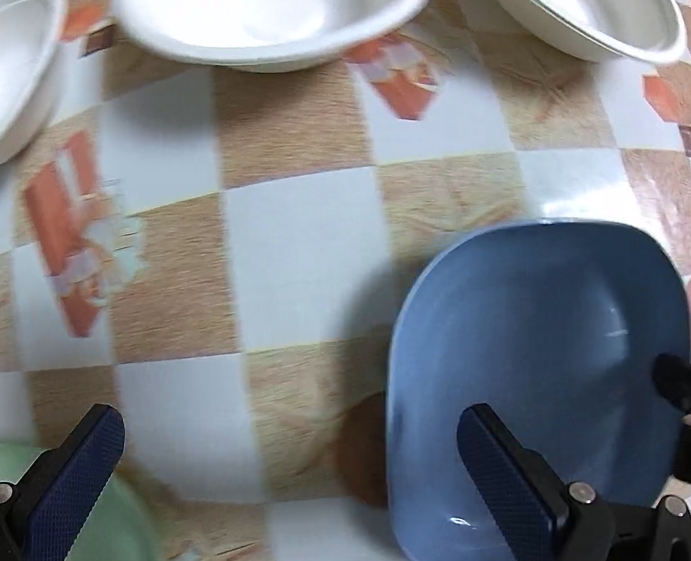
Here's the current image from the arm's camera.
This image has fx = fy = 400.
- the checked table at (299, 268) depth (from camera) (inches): 6.3
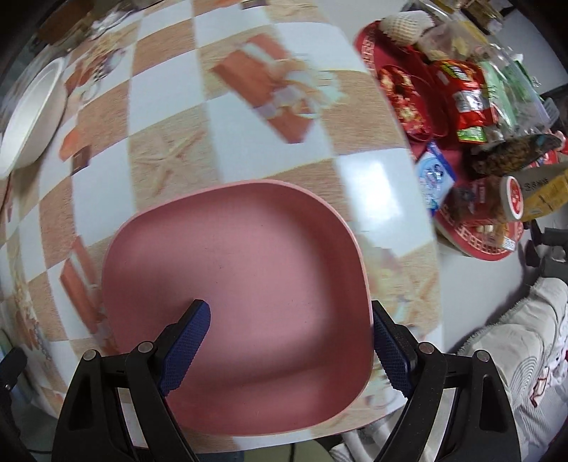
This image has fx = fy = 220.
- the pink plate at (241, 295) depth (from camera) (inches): 4.9
